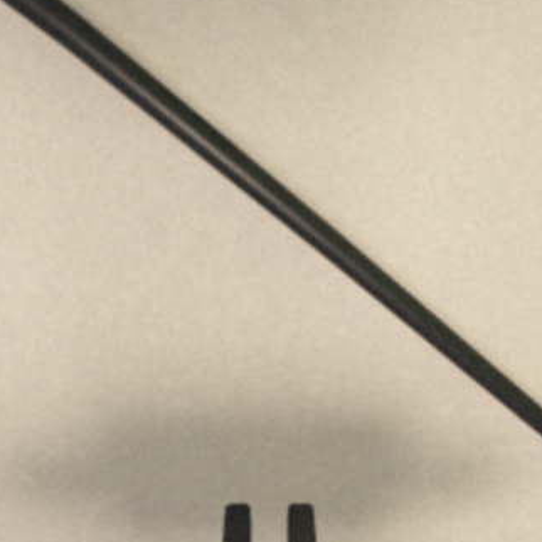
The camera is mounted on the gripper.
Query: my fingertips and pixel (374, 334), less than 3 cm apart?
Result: Nope.
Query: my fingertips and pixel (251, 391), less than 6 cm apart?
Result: Yep.
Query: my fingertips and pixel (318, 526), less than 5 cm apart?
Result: Yep.
